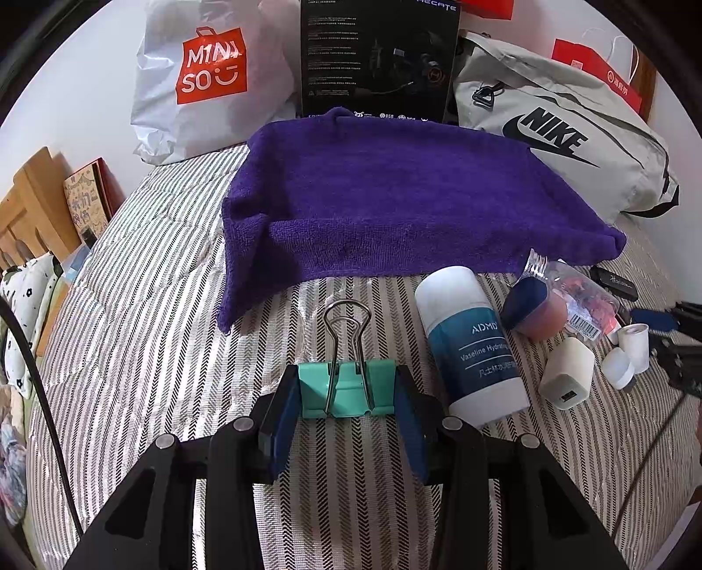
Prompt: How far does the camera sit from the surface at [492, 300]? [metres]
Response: It's roughly 0.156 m from the lens.

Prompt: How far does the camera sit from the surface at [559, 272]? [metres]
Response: It's roughly 0.131 m from the lens.

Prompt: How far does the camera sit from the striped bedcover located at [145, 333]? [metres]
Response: It's roughly 0.136 m from the lens.

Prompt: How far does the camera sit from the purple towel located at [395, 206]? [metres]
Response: It's roughly 0.200 m from the lens.

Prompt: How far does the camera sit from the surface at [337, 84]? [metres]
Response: It's roughly 0.278 m from the lens.

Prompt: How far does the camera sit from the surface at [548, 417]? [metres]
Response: It's roughly 0.109 m from the lens.

